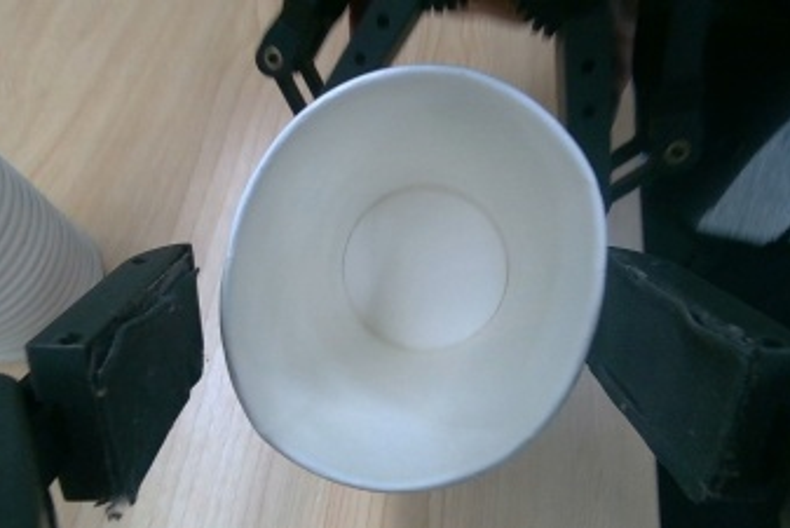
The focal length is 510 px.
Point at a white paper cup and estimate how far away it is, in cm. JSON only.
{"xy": [413, 282], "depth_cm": 11.2}
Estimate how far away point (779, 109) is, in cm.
35.5
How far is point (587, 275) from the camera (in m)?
0.085
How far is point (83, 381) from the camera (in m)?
0.068
